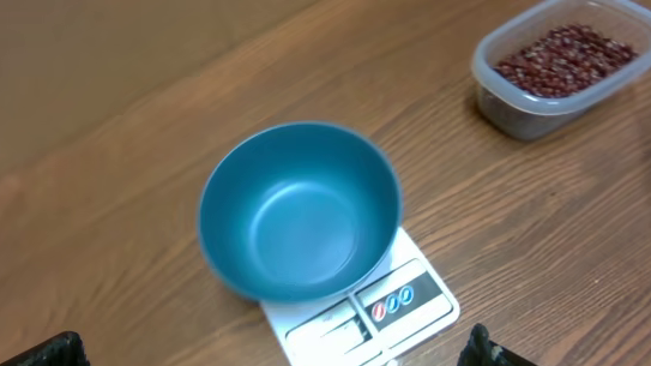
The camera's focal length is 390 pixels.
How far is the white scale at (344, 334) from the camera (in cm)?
35.1
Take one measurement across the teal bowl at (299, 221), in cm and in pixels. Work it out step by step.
Actual size ≈ 16.6 cm
Edges: (199, 212), (402, 212)
Apparent size = 402 − 199 = 203 px
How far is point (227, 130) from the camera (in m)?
0.508
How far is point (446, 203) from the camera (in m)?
0.398
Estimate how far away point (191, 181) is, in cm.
48.1
